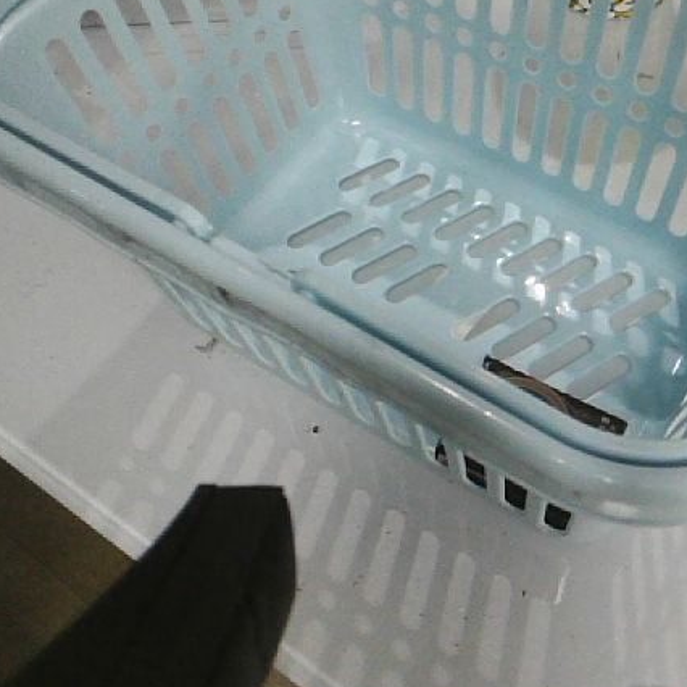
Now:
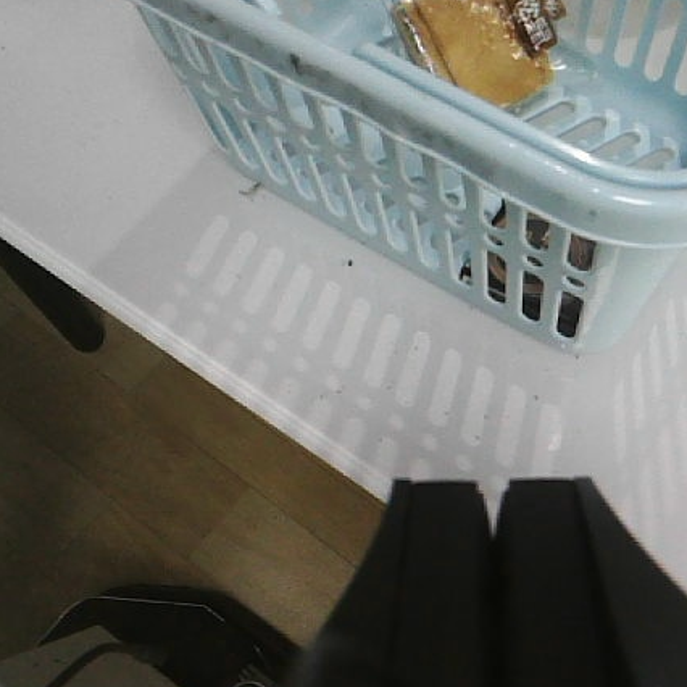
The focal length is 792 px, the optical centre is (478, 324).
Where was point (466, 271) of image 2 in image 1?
[441, 450]
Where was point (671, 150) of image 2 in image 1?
[667, 293]
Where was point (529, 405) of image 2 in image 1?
[516, 601]
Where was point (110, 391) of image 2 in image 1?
hidden
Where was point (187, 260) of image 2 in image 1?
[135, 428]
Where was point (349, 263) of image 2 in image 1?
[314, 430]
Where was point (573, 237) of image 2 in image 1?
hidden
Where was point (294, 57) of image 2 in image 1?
[223, 290]
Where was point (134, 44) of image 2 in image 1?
hidden
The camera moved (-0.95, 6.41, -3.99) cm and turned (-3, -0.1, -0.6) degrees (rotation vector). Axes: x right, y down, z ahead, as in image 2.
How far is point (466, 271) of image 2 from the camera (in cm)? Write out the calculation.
Match in image 1: (441, 450)
Lens distortion: small
Without the rotation = (441, 450) rotated by (3, 0.1, 0.6) degrees = (442, 407)
Parallax in y = 407 - 271 = 136 px
Pixels from centre = 407 - 324 = 83 px
Depth = (focal length * move down - pixels from centre * move ahead) / parallax = (792 * 6.41 - 83 * (-3.99)) / 136 = (5076.72 - (-331.17)) / 136 = 5407.89 / 136 = 39.8 cm
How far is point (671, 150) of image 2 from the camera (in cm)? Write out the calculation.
Match in image 1: (667, 293)
Lens distortion: small
Without the rotation = (667, 293) rotated by (3, 0.1, 0.6) degrees = (670, 253)
Parallax in y = 253 - 150 = 103 px
Pixels from centre = 253 - 324 = -71 px
Depth = (focal length * move down - pixels from centre * move ahead) / parallax = (792 * 6.41 - (-71) * (-3.99)) / 103 = (5076.72 - 283.29) / 103 = 4793.43 / 103 = 46.5 cm
